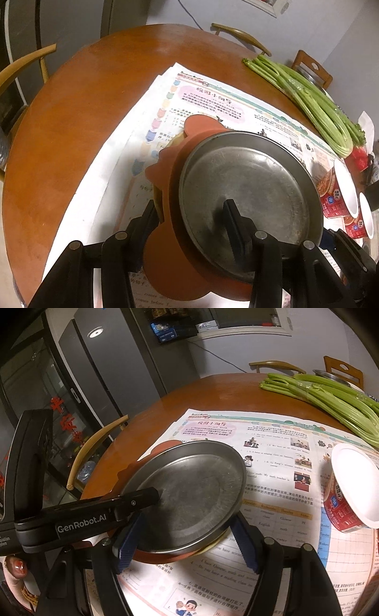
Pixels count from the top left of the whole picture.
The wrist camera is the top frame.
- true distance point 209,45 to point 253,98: 252 millimeters.
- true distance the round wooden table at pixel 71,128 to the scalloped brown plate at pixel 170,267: 170 millimeters.
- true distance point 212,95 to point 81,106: 196 millimeters.
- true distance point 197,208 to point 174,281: 55 millimeters.
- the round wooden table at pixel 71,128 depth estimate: 150 millimeters.
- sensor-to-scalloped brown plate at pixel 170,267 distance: 79 millimeters.
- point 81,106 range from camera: 169 millimeters.
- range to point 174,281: 75 millimeters.
